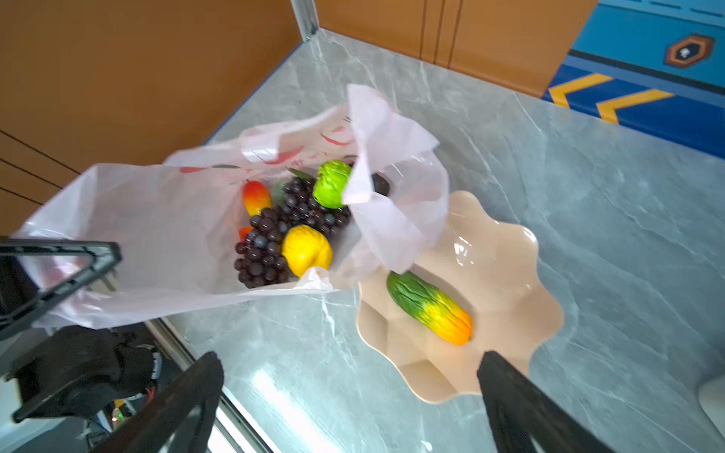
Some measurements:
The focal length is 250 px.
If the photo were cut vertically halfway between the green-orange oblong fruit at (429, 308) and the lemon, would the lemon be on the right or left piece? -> left
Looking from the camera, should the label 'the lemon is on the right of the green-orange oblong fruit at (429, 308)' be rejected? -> yes
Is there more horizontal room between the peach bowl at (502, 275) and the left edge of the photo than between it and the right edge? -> yes
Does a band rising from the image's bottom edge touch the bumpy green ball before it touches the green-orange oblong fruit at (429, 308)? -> no
